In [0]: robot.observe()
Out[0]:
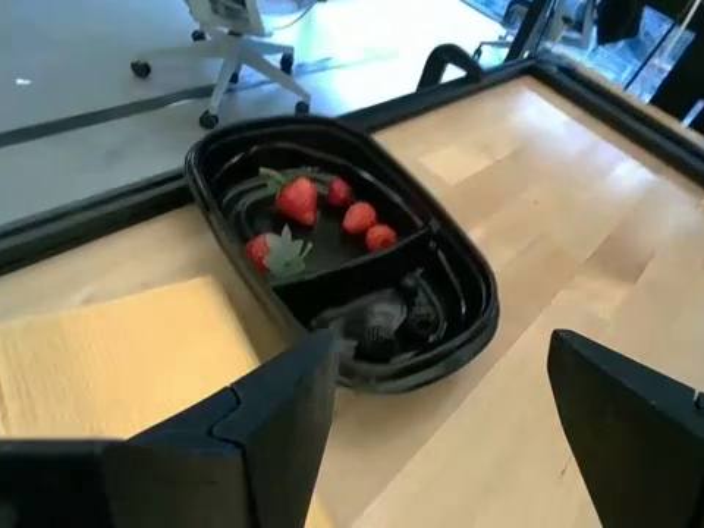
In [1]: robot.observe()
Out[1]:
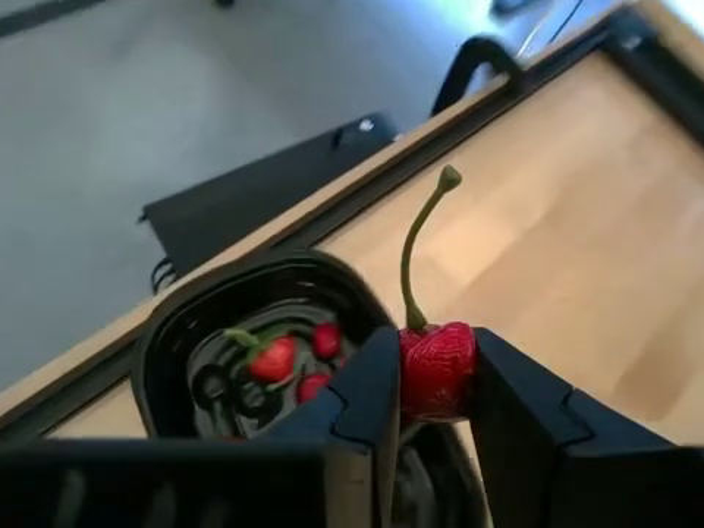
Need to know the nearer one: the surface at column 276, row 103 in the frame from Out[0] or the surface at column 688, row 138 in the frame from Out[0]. the surface at column 688, row 138 in the frame from Out[0]
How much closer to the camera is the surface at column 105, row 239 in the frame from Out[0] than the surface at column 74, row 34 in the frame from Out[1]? 116.6 cm
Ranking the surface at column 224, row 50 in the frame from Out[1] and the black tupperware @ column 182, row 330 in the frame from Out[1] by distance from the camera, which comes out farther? the surface at column 224, row 50 in the frame from Out[1]
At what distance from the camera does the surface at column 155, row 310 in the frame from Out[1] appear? 29.2 cm
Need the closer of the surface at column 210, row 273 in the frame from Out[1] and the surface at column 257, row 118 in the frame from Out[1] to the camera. the surface at column 210, row 273 in the frame from Out[1]
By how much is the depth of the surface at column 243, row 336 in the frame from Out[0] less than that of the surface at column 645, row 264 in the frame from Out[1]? 14.1 cm
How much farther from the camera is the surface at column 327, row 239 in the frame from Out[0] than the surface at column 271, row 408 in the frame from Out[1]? 5.7 cm
